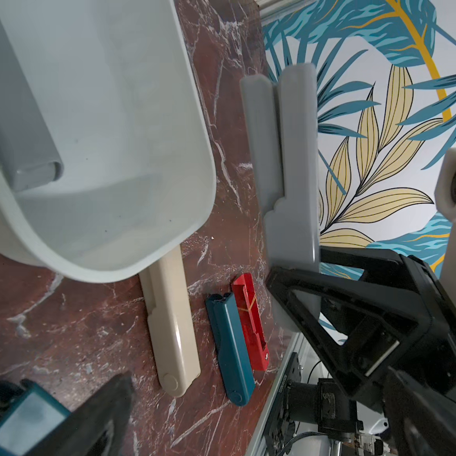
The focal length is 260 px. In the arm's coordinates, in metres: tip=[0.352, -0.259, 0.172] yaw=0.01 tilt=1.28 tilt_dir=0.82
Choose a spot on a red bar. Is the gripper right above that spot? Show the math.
Red bar: at (242, 286)
Spot straight below the gripper: (16, 359)
Gap right in the picture: about 0.238 m
Gap up in the picture: about 0.064 m
Picture right, in the arm's axes = (cos(yaw), sin(yaw)) = (cos(0.01), sin(0.01)) = (1.000, 0.010)
Picture up, in the arm's axes = (-sin(yaw), cos(yaw)) = (-0.010, 1.000)
Move = gap right * picture right + gap up * picture up = 0.238 * (1.000, 0.010) + 0.064 * (-0.010, 1.000) = (0.237, 0.066) m
New position = tip + move = (0.352, -0.259) + (0.237, 0.066) = (0.589, -0.193) m
Length of the move = sqrt(0.237^2 + 0.066^2) = 0.246 m
Lined up (within 0.02 m)? 0.246 >= 0.02, so no
